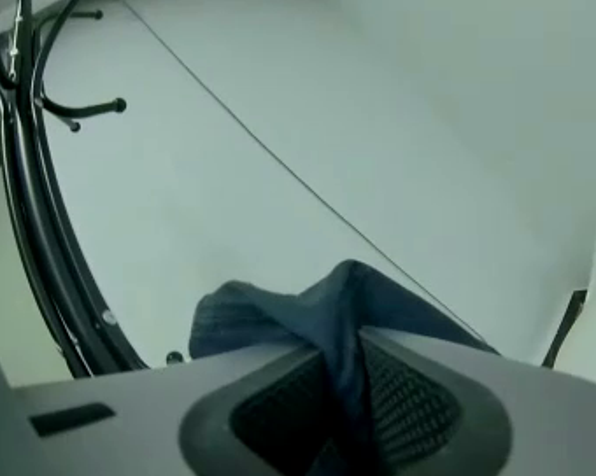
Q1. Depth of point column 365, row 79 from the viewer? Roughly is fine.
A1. Point column 365, row 79 sits about 38 inches away.

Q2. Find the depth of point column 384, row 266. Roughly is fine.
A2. Looks like 32 inches.

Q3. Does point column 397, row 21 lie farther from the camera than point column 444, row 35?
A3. Yes.

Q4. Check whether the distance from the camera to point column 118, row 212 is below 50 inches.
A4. Yes.

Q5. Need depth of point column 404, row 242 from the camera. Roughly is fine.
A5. That's 33 inches.

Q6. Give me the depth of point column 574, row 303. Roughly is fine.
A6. 33 inches from the camera.

